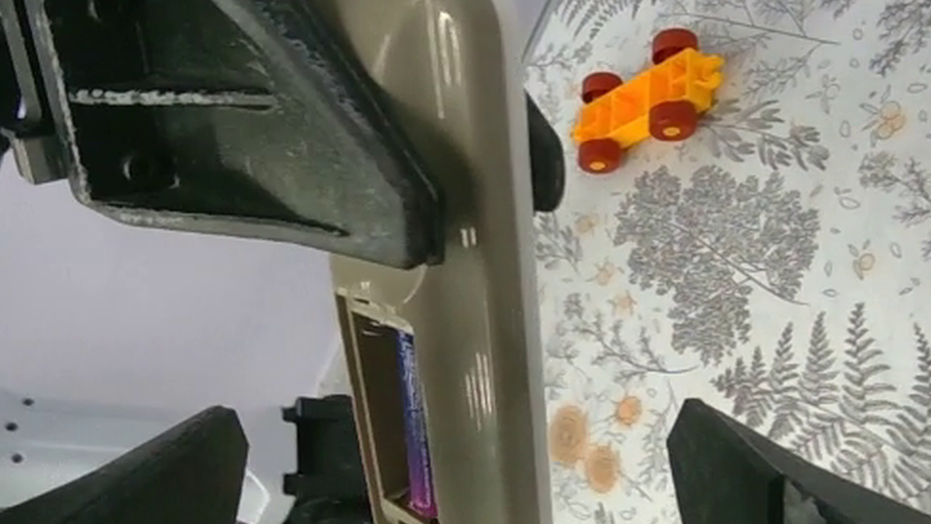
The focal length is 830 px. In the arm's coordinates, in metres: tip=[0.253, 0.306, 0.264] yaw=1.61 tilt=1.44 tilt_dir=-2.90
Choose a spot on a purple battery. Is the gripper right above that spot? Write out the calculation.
Purple battery: pixel (414, 425)
Where the gripper would land: (456, 419)
Gap right in the picture: about -0.010 m
Gap up in the picture: about 0.001 m
Picture right, in the arm's axes = (cos(yaw), sin(yaw)) = (cos(1.61), sin(1.61)) = (-0.039, 0.999)
Picture up, in the arm's axes = (-sin(yaw), cos(yaw)) = (-0.999, -0.039)
Move = gap right * picture right + gap up * picture up = -0.010 * (-0.039, 0.999) + 0.001 * (-0.999, -0.039) = (-0.001, -0.010) m
Goal = tip + move = (0.253, 0.306) + (-0.001, -0.010) = (0.252, 0.296) m
Distance to move = sqrt((-0.001)^2 + (-0.010)^2) = 0.010 m
Lined up (within 0.02 m)? 0.010 < 0.02, so yes
